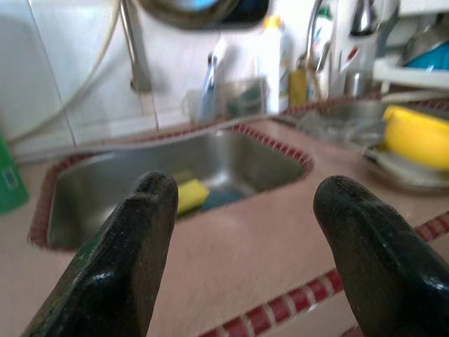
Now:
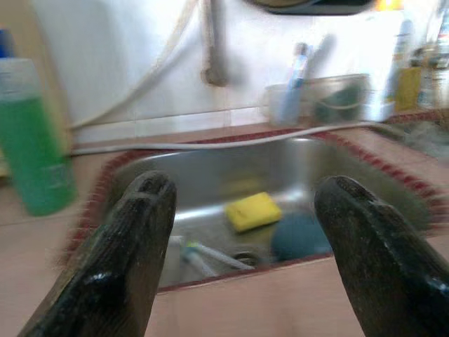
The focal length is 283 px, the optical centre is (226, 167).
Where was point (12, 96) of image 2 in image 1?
out of view
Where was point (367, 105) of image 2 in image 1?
[267, 101]
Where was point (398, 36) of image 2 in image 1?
[282, 47]
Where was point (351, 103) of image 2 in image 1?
[255, 100]
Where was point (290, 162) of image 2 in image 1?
[213, 152]
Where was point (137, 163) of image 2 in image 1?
[79, 165]
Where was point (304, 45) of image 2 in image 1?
[213, 56]
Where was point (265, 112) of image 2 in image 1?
[187, 112]
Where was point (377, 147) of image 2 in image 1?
[277, 134]
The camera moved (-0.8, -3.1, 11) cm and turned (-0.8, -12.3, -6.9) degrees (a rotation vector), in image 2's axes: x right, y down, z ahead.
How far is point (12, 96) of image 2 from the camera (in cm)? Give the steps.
In image 1: out of view, so can't triangulate
Depth ≈ 27.1 cm
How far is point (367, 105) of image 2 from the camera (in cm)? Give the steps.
In image 1: (267, 101)
Lens distortion: small
Corrected for the turn = (267, 101) rotated by (0.8, 12.3, 6.9) degrees = (341, 102)
Disparity in x = 341 - 367 = -26 px
Pixels from centre = 341 - 226 = 115 px
Depth = (focal length * move right - pixels from centre * move ahead) / disparity = (283 * (-0.8) - 115 * 11) / (-26) = (-226.4 - 1265) / (-26) = -1491.4 / (-26) = 57.4 cm
